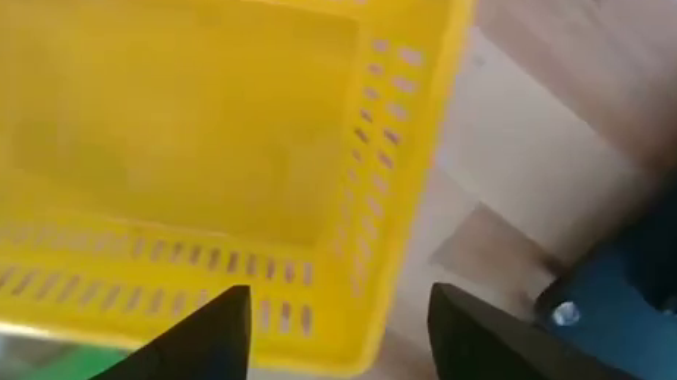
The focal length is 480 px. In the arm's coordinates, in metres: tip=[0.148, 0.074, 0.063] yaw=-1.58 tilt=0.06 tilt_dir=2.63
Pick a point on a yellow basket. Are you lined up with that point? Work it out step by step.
Yellow basket: pixel (131, 131)
Going straight down, the gripper lands at: (332, 185)
Offset right in the image ≈ -0.076 m
Offset up in the image ≈ 0.020 m
Image right, in the arm's axes = (cos(yaw), sin(yaw)) = (cos(-1.58), sin(-1.58)) = (-0.009, -1.000)
Image up, in the arm's axes = (-sin(yaw), cos(yaw)) = (1.000, -0.009)
Move = offset right × image right + offset up × image up = -0.076 × (-0.009, -1.000) + 0.020 × (1.000, -0.009) = (0.021, 0.076) m
Goal = tip + move = (0.148, 0.074) + (0.021, 0.076) = (0.169, 0.150) m
Distance to move = √(0.021² + 0.076²) = 0.079 m
Lined up (within 0.02 m)? 0.079 ≥ 0.02, so no
